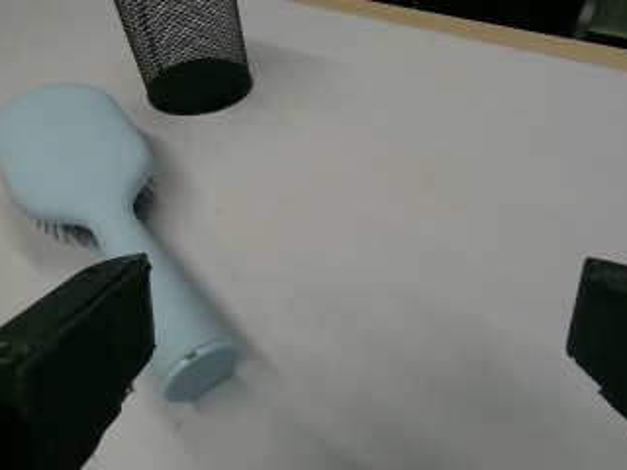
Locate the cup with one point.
column 189, row 51

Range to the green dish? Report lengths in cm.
Green dish not visible.

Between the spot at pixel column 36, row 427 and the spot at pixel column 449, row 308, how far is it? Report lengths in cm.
16.3

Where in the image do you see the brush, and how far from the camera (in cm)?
column 93, row 192, 20.8cm

